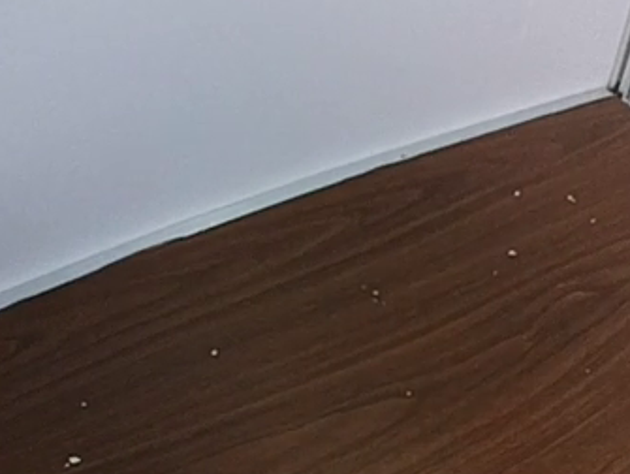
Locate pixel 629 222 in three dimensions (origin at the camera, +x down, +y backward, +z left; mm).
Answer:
(-18, -593, -320)

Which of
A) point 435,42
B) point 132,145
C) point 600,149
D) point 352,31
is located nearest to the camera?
point 132,145

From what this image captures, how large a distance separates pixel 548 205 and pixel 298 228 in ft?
0.827

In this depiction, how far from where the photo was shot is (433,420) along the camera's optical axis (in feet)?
1.456

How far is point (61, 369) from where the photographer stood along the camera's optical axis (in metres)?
0.479

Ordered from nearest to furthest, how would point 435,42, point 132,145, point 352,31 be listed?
point 132,145, point 352,31, point 435,42

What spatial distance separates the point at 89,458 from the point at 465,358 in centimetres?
29.9

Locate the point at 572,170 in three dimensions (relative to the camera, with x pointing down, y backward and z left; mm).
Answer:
(-76, -652, -281)

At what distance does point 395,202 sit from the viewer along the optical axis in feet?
2.012

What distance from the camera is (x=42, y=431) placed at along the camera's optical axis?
17.30 inches

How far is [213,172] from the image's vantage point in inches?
23.30

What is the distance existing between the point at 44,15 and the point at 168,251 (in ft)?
0.787

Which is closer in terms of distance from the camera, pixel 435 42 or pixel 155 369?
pixel 155 369

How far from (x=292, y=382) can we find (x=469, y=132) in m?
0.376

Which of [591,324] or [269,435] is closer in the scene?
[269,435]

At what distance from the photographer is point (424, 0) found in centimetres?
58.1

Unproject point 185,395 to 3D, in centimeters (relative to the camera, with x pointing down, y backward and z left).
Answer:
(11.9, -46.2, 9.9)

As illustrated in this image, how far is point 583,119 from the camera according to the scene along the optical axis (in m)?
0.725

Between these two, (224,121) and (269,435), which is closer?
(269,435)

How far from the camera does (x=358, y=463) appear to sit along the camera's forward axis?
0.421m

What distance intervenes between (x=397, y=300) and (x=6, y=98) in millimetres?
359

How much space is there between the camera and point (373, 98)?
0.630 meters

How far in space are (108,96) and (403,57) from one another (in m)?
0.291
